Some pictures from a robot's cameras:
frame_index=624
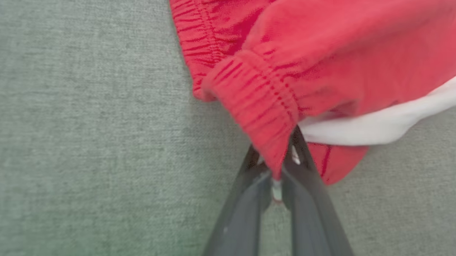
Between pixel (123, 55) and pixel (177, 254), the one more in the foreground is pixel (177, 254).
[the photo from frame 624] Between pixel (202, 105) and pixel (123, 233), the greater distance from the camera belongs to pixel (202, 105).
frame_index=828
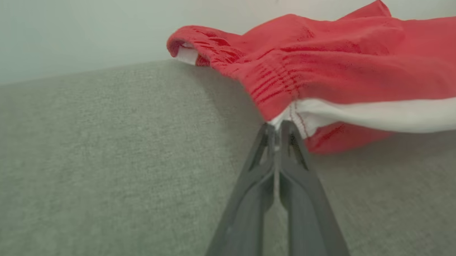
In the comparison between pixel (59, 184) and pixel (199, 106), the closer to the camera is pixel (59, 184).
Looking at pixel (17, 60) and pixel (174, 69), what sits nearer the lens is pixel (174, 69).
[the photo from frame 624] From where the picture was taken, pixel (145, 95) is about fourteen centimetres away.
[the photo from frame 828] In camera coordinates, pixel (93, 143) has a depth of seventeen centimetres.
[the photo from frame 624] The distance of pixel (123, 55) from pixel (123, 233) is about eight centimetres.
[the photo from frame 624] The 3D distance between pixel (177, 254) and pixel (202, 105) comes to seven centimetres.
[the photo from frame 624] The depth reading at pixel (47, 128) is twelve centimetres.
